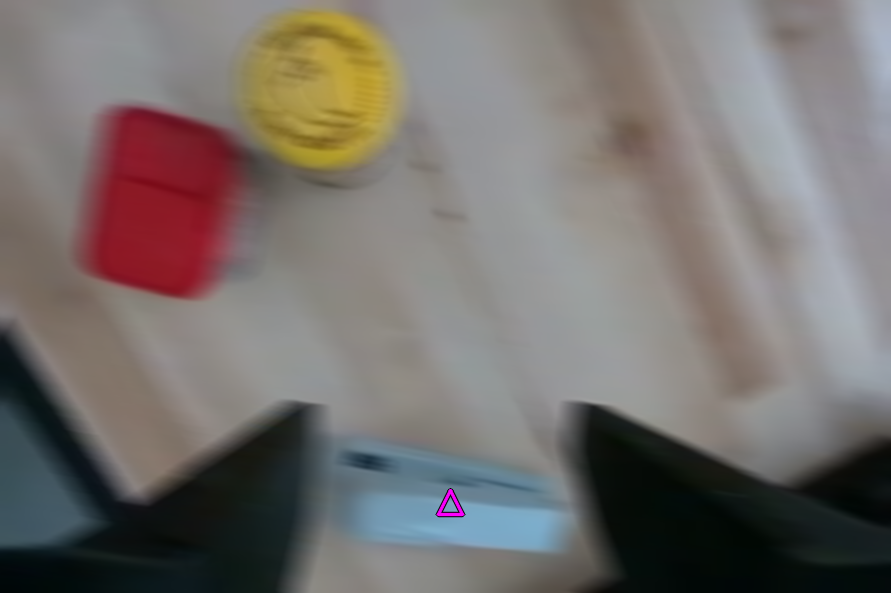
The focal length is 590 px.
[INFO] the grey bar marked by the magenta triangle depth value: 28.2 centimetres
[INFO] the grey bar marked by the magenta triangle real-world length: 12.2 centimetres
